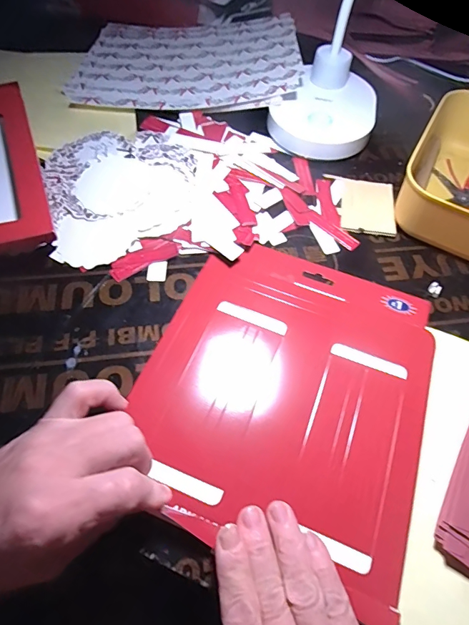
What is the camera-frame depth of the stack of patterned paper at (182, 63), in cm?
49.8
